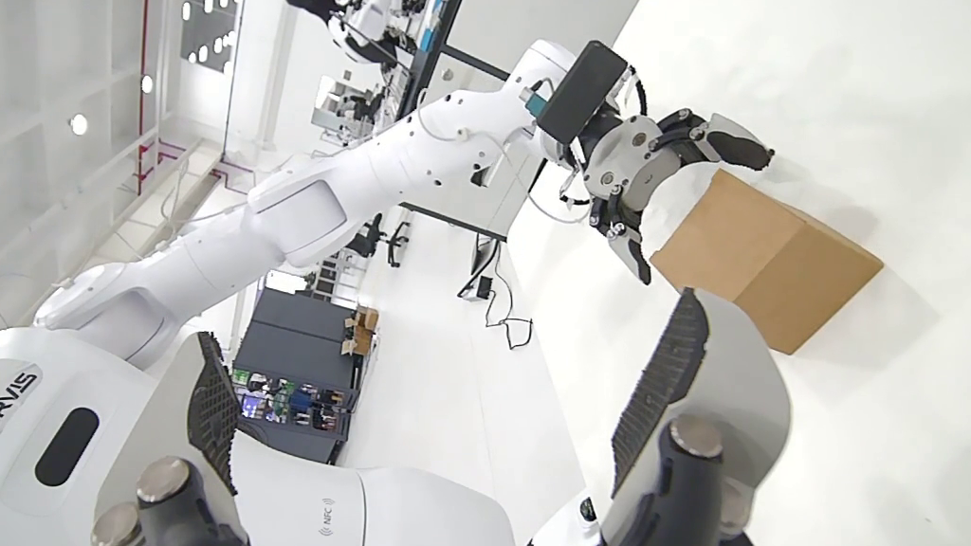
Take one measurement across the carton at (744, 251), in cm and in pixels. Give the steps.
Actual size ≈ 11.6 cm
Opposite edges: (685, 215), (838, 310)
Size in the image = √((838 - 685)² + (310 - 215)²) = 180 px
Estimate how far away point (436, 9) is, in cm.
89.2
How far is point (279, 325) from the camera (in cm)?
456.2
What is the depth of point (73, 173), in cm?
482.4
